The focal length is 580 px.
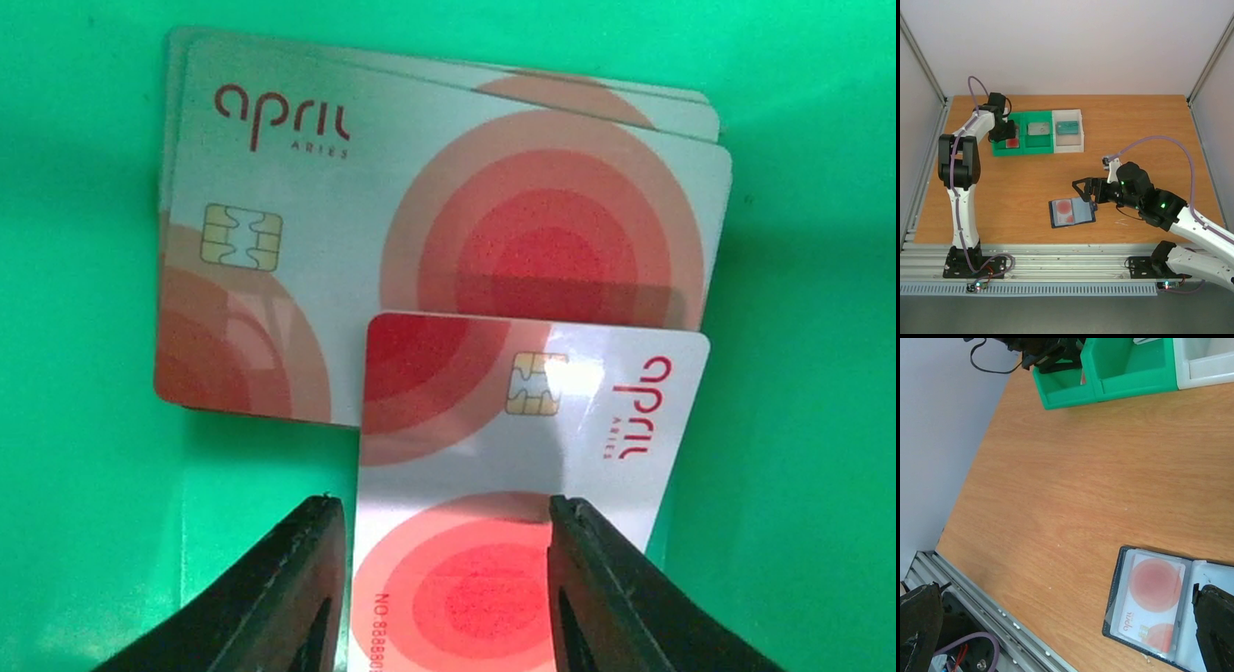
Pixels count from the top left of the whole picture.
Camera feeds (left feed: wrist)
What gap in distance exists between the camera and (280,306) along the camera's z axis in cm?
8.9

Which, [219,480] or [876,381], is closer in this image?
[876,381]

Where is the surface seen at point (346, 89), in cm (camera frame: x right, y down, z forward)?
(-1.5, -3.6, 8.4)

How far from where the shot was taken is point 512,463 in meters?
0.097

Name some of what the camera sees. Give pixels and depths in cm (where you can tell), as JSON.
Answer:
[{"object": "loose credit card", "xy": [521, 447], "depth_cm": 9.6}, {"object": "green tray", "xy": [66, 345]}]

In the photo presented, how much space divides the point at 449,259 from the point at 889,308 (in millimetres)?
64

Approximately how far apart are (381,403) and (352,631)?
0.153ft

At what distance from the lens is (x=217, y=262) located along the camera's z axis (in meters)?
0.086

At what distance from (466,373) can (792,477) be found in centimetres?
5.9

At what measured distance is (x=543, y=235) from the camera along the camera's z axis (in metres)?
0.092

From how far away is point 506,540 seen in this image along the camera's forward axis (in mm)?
102

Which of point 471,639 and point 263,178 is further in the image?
point 471,639

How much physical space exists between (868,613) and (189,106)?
0.406 feet

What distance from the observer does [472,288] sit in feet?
0.302

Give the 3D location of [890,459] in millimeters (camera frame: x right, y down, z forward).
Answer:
(63, 18, 82)

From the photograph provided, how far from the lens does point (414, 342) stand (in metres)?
0.091

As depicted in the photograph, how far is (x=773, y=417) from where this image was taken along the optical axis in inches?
4.00
